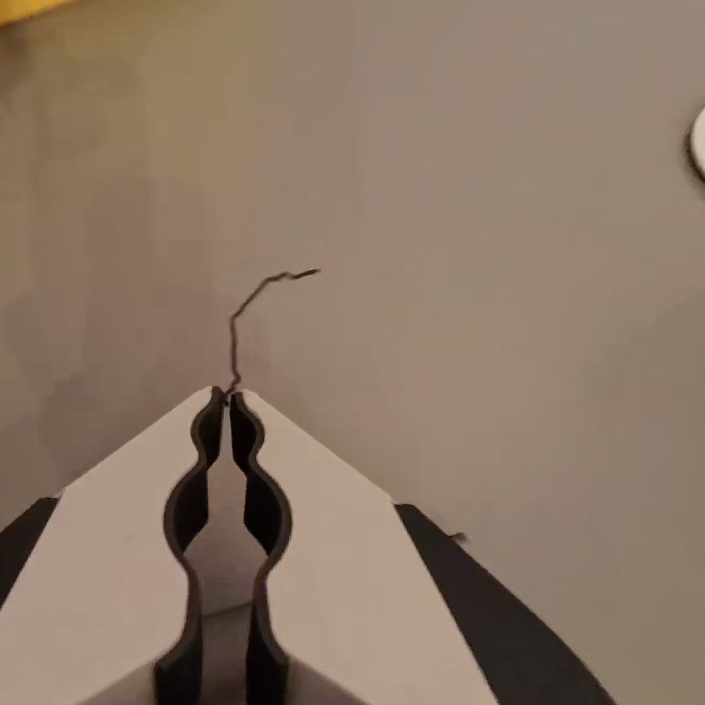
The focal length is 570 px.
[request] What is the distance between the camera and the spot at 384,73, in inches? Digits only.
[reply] 11.0
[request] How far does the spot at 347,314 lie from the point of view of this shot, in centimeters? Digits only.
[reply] 22.0
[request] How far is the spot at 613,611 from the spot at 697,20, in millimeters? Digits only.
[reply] 251
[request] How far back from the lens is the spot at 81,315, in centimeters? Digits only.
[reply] 20.8
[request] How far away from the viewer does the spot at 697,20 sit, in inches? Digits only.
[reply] 11.9
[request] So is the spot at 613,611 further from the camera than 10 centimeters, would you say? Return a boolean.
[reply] True
